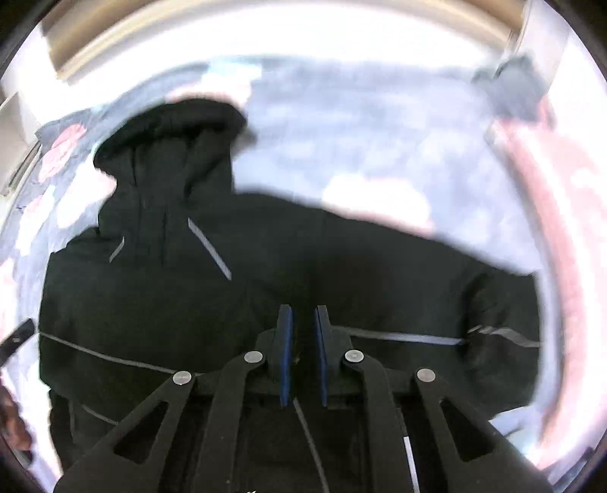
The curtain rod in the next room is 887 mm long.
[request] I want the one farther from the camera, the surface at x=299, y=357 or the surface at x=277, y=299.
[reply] The surface at x=277, y=299.
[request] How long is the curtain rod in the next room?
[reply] The curtain rod in the next room is 887 mm long.
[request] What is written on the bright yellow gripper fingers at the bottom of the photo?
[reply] The gripper fingers aren't yellow; they are mostly black, with blue on their inner tips.
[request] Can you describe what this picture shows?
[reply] A black, long-sleeved garment with pale stripes lies spread out on a blue-grey floral bedcover, with a two-fingered gripper reaching toward it.
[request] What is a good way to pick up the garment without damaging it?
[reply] Grip the fabric gently
